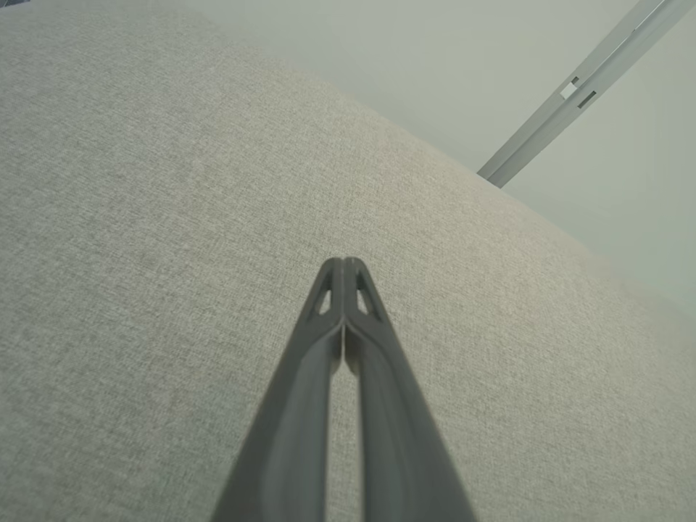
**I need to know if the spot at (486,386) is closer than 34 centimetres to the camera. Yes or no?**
yes

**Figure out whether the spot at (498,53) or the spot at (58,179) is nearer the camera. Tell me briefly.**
Should be the spot at (58,179).

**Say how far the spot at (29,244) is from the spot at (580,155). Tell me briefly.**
Roughly 86.1 centimetres.

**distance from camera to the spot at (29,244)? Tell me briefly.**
That's 13.8 centimetres.

